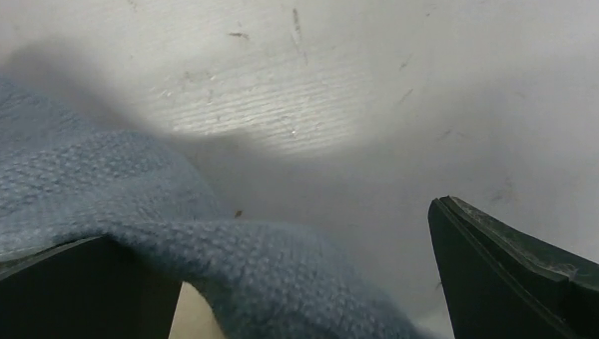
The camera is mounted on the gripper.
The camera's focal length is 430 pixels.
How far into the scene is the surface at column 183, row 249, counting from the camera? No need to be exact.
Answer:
approx. 13cm
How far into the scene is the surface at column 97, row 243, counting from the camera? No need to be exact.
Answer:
approx. 10cm
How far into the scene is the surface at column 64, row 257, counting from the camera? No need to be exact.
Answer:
approx. 9cm
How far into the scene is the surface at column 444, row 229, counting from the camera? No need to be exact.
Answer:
approx. 13cm
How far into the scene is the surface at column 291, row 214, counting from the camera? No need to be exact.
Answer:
approx. 22cm
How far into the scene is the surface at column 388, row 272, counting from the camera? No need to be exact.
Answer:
approx. 22cm
